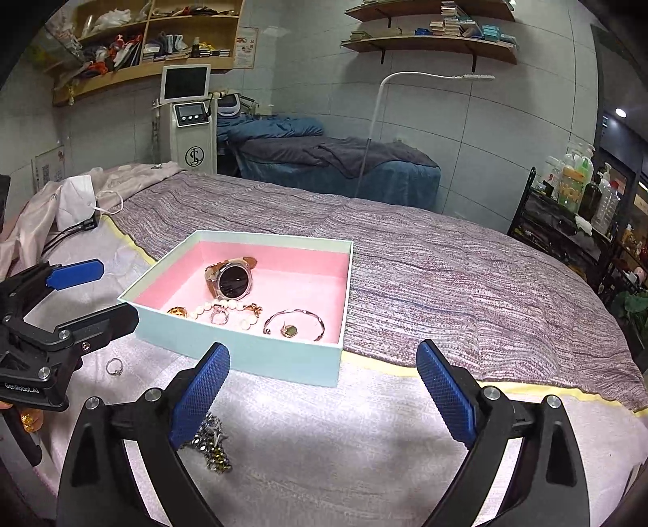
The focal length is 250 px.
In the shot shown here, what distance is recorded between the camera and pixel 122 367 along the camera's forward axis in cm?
15.6

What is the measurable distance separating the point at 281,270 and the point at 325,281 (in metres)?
0.055

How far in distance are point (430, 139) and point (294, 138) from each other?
882mm

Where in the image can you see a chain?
[211,444]

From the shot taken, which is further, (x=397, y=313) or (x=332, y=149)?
(x=332, y=149)

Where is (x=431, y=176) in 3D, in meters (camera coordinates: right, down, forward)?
(0.512, -0.461, 1.037)

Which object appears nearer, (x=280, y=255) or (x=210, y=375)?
(x=210, y=375)

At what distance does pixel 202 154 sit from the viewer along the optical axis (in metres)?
1.336

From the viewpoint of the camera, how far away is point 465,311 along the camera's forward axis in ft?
0.772

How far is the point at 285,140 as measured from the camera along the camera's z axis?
1397mm

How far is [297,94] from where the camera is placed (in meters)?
2.010

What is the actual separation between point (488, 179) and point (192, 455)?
147.4 centimetres

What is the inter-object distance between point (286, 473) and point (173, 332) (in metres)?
0.132

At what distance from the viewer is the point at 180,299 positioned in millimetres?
242

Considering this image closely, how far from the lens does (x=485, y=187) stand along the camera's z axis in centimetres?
107.2

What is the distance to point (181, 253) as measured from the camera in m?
0.255

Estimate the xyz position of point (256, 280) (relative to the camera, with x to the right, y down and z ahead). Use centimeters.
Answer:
(-7.8, 0.8, 27.8)

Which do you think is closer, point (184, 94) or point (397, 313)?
point (397, 313)
